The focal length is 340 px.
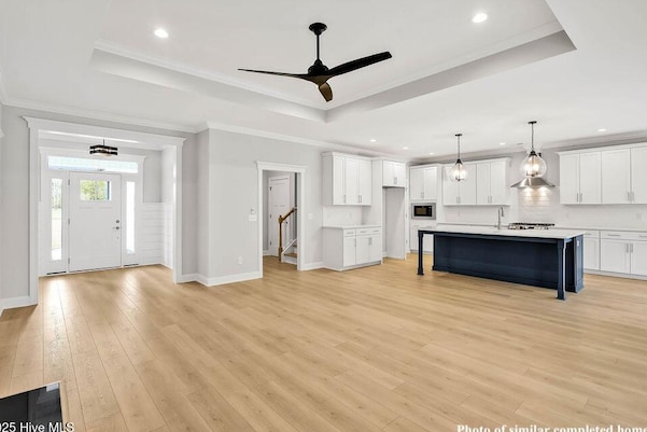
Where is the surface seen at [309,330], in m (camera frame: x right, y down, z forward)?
(-0.16, 1.26, 3.68)

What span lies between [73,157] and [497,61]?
25.3 ft

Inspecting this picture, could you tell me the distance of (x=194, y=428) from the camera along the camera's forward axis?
2027mm

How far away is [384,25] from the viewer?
3.13 meters

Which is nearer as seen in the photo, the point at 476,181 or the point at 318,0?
the point at 318,0

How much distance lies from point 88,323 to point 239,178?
321 centimetres

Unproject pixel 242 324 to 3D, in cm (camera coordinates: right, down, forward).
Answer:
(-93, 125, 383)

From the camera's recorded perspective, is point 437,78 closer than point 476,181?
Yes

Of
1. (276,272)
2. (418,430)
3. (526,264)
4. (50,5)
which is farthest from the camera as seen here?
(276,272)

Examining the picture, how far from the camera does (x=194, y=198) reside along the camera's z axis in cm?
609

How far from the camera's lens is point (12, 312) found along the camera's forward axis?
13.8 ft

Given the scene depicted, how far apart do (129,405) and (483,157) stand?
29.5 ft

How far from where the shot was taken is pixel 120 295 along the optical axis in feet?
16.6

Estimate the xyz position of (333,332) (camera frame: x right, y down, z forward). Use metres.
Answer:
(0.10, 1.25, 3.61)

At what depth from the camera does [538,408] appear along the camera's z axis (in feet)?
7.37

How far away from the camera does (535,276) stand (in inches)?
222

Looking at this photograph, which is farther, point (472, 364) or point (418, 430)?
point (472, 364)

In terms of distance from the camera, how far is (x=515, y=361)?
2.93m

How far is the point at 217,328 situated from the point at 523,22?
14.1 feet

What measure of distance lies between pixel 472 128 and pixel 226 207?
181 inches

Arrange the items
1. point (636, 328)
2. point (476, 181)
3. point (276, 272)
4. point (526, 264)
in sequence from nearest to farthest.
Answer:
point (636, 328)
point (526, 264)
point (276, 272)
point (476, 181)

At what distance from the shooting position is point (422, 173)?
957 centimetres

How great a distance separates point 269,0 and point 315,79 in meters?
0.72
